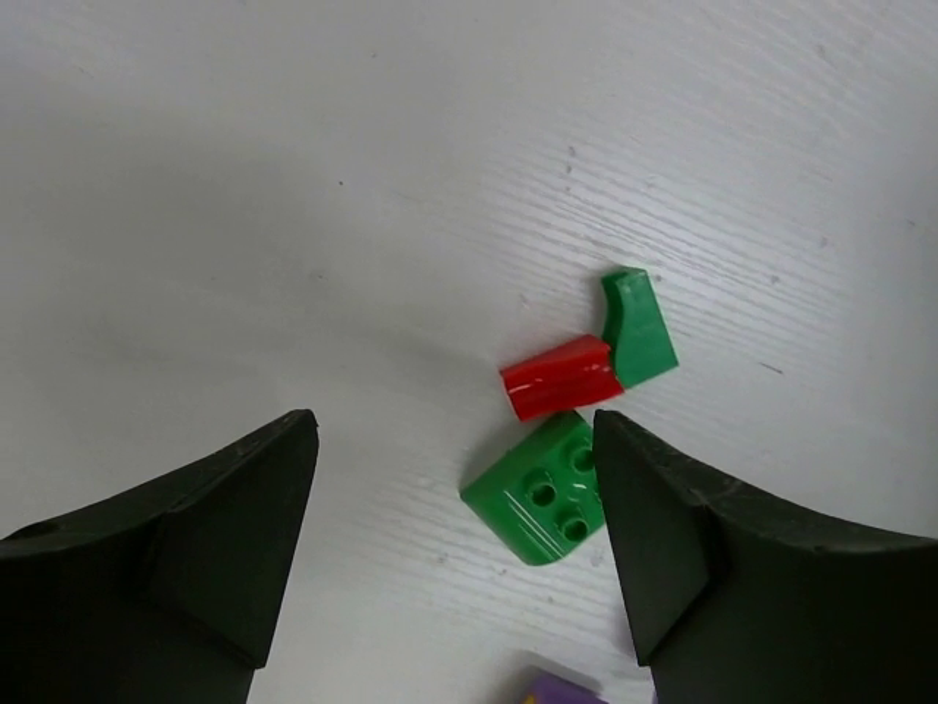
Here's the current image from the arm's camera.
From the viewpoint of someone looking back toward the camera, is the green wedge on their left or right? Left
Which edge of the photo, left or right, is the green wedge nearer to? Right
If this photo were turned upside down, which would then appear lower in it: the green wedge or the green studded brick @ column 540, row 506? The green wedge
